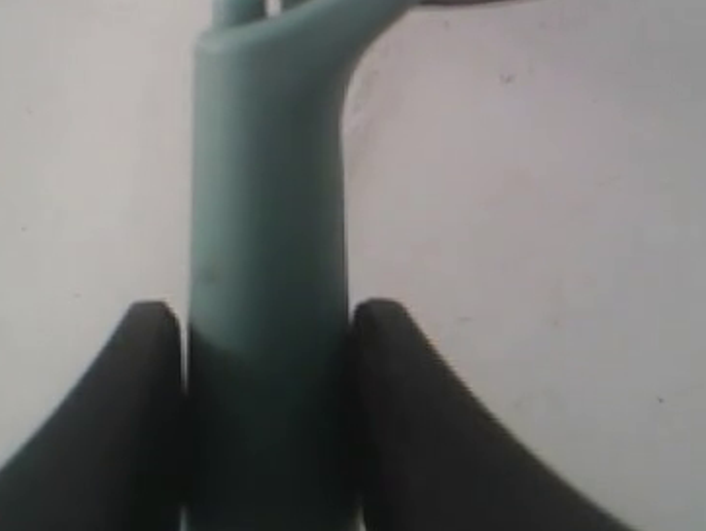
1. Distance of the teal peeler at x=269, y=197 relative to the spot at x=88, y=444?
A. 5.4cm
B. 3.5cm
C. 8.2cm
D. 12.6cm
B. 3.5cm
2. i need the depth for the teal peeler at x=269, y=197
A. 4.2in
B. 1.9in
A. 4.2in
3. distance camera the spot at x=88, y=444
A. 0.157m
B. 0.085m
B. 0.085m
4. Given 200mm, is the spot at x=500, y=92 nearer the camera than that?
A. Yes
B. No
B. No
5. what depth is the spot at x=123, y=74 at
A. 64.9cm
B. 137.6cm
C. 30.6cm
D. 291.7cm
C. 30.6cm
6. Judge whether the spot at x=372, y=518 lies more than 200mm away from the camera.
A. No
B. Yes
A. No
